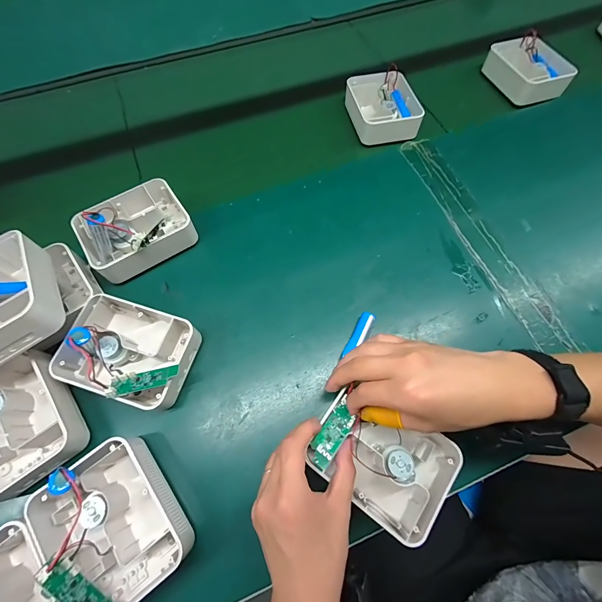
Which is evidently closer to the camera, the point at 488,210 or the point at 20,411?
the point at 20,411

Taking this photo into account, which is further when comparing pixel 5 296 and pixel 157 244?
pixel 157 244

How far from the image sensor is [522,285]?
0.408 metres

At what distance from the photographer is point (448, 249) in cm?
43.1

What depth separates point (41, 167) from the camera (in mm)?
507

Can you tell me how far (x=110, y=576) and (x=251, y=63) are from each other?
921 millimetres

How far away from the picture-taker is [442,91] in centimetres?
58.4

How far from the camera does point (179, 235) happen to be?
401mm

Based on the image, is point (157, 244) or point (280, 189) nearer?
point (157, 244)

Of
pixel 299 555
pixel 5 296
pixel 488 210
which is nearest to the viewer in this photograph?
pixel 299 555

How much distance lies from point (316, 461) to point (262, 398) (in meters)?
0.096

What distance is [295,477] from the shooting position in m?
0.253

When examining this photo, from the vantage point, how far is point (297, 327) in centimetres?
38.8

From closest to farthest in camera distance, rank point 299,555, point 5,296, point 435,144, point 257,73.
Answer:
point 299,555 → point 5,296 → point 435,144 → point 257,73

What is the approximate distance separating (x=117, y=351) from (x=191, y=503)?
178mm

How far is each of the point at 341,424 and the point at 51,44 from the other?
3.013ft

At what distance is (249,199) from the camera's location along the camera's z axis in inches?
18.21

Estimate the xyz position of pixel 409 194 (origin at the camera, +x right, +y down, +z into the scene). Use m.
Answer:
(0.161, -0.158, 0.468)

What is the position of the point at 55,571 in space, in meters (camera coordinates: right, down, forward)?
(-0.200, 0.221, 0.257)

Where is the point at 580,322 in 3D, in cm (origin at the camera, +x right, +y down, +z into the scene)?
(34.7, 2.7, 39.1)

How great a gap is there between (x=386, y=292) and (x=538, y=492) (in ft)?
1.232

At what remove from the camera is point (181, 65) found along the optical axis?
2.262 feet

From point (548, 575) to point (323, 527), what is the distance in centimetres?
26.8
